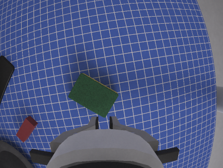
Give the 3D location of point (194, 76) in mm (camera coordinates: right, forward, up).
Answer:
(222, 293, 15)

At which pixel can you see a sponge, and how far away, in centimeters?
(93, 95), 25.4 centimeters

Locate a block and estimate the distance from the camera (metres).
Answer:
(26, 128), 0.258 metres

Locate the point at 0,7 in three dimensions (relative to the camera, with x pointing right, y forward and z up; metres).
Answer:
(-0.348, 0.246, 0.236)

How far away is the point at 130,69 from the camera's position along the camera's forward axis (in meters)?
0.28

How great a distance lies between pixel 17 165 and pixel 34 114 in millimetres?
221

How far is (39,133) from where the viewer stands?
28.3 cm

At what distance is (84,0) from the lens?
263 millimetres

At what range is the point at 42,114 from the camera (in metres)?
0.28

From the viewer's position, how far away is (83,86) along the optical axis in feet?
0.83

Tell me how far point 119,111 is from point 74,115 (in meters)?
0.10

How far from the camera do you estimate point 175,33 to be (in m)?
0.28

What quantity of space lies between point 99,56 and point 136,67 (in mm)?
84

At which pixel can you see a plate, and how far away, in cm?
[13, 166], 28.4 cm

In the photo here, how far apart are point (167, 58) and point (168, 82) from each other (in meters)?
0.06

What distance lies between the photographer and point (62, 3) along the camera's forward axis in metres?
0.26

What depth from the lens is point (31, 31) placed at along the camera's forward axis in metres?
0.26
